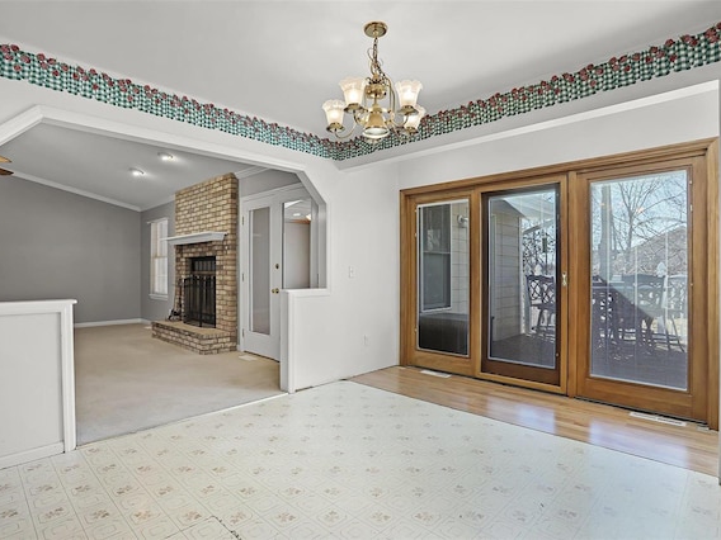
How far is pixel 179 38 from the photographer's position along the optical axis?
2499 mm

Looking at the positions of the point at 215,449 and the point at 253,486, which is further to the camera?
the point at 215,449

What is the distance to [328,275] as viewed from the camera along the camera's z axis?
4.53 meters

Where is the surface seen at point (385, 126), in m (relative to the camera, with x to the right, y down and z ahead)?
(0.14, -0.80, 2.40)

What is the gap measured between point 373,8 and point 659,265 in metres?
2.96

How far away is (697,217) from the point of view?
10.8 feet

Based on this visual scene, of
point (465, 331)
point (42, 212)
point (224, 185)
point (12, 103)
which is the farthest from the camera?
point (42, 212)

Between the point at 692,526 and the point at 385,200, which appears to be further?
the point at 385,200

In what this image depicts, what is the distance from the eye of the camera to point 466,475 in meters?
2.47

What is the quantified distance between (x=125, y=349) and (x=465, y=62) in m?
5.92

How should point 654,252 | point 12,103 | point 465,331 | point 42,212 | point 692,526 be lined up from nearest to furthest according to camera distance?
point 692,526 < point 12,103 < point 654,252 < point 465,331 < point 42,212

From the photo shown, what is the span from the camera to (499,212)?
14.7 feet

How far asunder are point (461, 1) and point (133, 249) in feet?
30.2

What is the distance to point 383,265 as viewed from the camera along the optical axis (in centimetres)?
514

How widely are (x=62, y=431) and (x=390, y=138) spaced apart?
3.40 m

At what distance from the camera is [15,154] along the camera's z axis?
6.48m

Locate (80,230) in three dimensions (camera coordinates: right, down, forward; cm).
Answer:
(-577, -82, 873)

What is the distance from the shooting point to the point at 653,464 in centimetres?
262

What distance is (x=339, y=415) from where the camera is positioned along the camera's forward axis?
347 cm

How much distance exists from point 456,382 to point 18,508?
3.60 m

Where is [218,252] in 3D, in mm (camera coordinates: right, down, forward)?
(-2178, -263, 6567)

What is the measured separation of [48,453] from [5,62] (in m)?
2.38

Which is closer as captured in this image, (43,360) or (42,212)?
(43,360)
